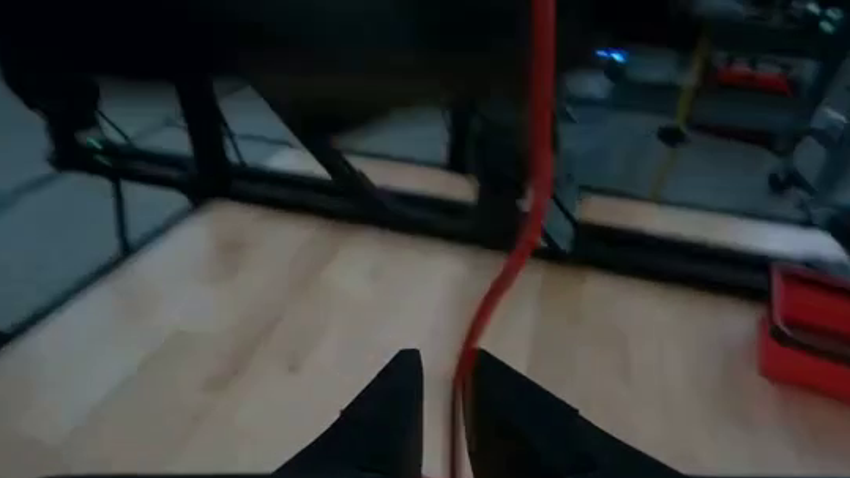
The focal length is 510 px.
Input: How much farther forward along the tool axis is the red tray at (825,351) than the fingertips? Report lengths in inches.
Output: approx. 9.4 inches
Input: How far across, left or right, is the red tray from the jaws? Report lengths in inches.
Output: right 12.2 inches
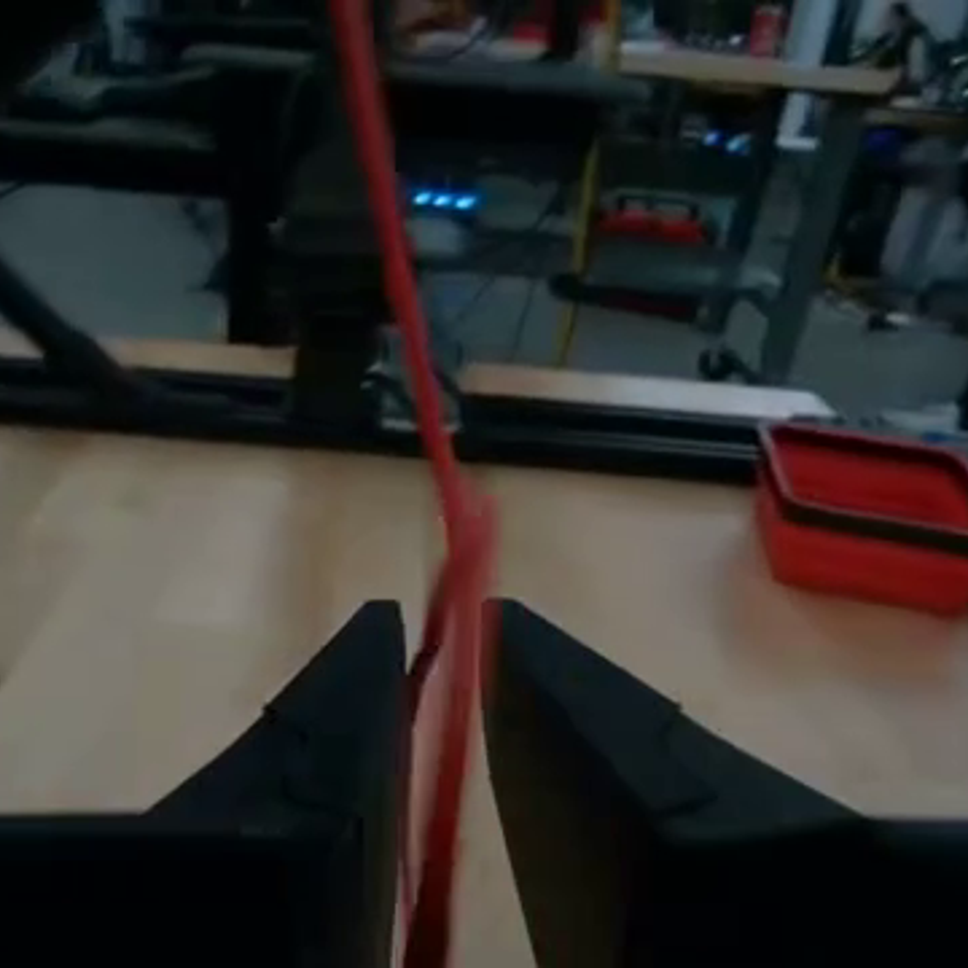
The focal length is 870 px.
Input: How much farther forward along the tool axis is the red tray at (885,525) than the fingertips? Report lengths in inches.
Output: approx. 11.5 inches
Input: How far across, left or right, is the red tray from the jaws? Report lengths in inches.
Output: right 9.6 inches
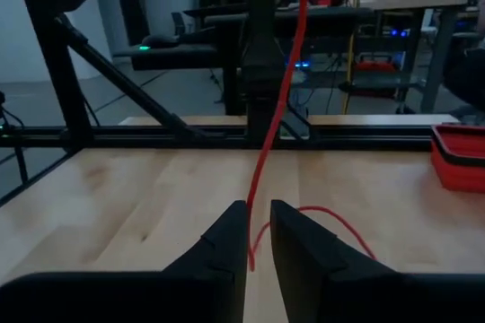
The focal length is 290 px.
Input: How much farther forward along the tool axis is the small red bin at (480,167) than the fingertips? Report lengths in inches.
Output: approx. 8.7 inches
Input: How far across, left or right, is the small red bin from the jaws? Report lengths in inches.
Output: right 11.2 inches
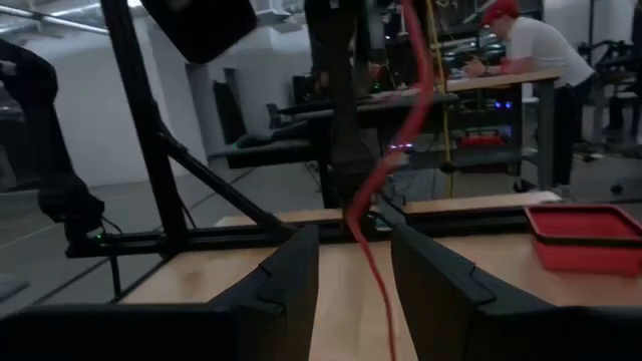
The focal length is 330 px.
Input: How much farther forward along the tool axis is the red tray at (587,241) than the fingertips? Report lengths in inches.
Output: approx. 9.3 inches
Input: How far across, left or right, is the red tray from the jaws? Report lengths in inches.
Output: right 11.8 inches
